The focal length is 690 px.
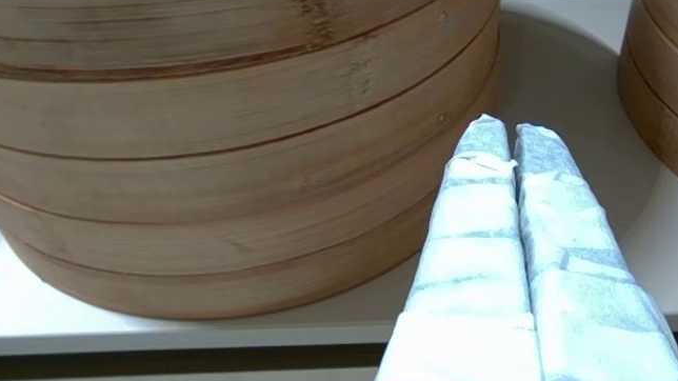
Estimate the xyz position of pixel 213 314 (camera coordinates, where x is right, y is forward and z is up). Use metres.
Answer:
(-0.054, 0.317, -0.054)

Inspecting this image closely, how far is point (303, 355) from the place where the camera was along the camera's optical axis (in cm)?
32.6

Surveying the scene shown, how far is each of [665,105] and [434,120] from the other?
0.447ft

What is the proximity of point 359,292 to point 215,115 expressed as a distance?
12.2cm

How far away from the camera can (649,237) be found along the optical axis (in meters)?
0.32

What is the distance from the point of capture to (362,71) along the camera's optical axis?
241 millimetres

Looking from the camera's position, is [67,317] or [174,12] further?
[67,317]

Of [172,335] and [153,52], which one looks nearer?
[153,52]

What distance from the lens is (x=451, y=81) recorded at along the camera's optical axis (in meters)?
0.28

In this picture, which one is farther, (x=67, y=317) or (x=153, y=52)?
(x=67, y=317)

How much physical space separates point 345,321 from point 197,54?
144 millimetres

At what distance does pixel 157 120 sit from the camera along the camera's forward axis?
23.8cm

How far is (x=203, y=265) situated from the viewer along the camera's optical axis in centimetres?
29.4

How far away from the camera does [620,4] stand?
0.44m

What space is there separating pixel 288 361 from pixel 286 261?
5.7cm

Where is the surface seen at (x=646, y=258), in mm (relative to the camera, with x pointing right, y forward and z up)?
(147, 309, -33)

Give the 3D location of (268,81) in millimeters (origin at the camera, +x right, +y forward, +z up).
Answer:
(-22, 231, 36)

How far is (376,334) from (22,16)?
0.610 feet

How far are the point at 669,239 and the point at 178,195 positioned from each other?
0.738 feet

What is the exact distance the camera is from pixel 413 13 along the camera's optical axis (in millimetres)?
238

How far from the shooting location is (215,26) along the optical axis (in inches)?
8.41
